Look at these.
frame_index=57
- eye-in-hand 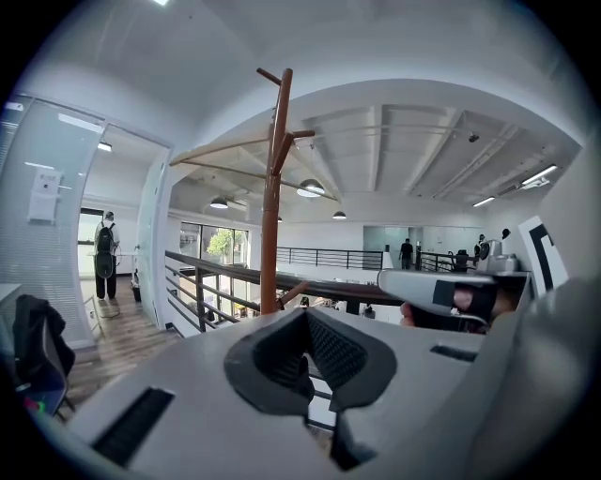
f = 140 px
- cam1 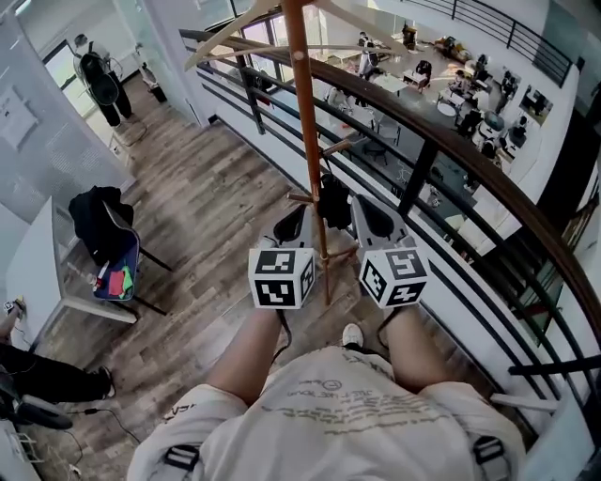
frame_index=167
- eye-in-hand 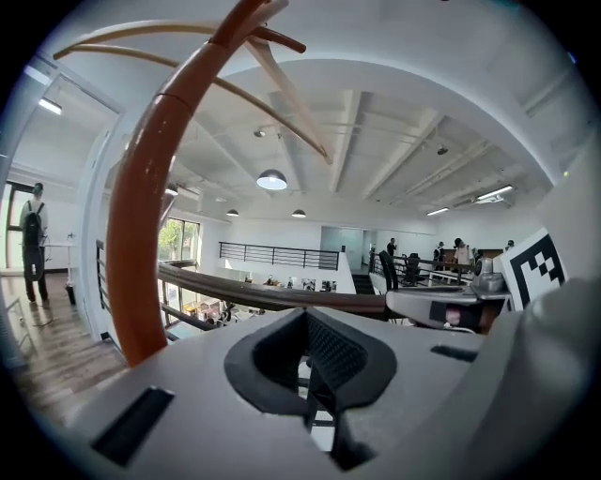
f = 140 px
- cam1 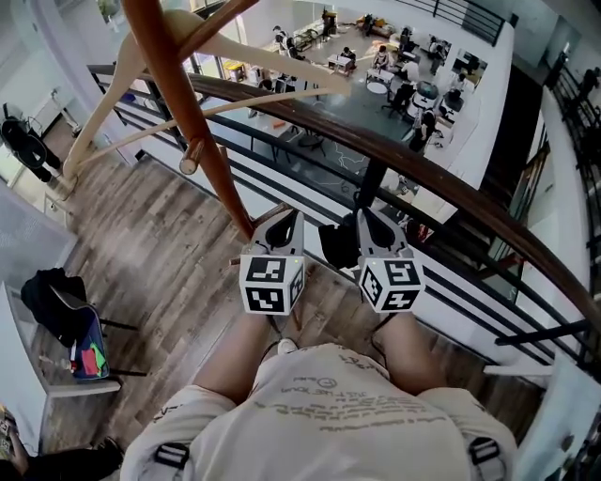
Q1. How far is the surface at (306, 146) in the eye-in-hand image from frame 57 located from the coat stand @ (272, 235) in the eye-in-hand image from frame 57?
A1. about 3.36 meters

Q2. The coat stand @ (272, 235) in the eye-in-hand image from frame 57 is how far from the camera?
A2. about 0.28 meters

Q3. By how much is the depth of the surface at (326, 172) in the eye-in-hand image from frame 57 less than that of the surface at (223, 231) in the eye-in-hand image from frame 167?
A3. 1.97 meters

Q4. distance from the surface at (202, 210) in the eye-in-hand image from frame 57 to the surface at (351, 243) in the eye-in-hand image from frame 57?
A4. about 5.76 meters

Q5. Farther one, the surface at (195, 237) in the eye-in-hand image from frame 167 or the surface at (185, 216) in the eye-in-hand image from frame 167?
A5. the surface at (195, 237) in the eye-in-hand image from frame 167

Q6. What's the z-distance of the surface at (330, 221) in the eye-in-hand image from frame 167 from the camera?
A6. about 5.64 meters

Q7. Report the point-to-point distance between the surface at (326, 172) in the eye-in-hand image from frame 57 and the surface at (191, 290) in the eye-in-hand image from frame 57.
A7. about 5.87 meters

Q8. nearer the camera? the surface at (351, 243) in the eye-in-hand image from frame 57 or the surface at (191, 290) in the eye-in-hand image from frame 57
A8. the surface at (191, 290) in the eye-in-hand image from frame 57

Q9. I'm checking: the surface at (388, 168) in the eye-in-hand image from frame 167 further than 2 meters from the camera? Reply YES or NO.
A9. YES

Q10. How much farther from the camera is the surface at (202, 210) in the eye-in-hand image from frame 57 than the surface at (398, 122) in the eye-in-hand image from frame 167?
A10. 2.17 meters

